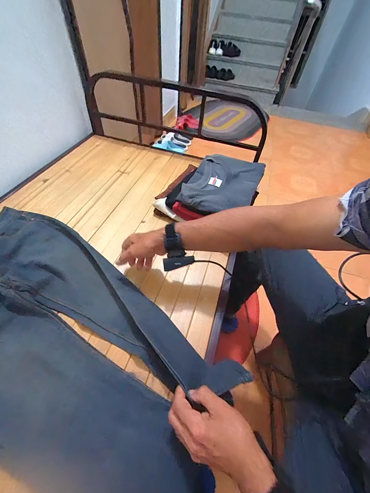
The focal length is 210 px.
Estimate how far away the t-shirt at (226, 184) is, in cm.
66.8
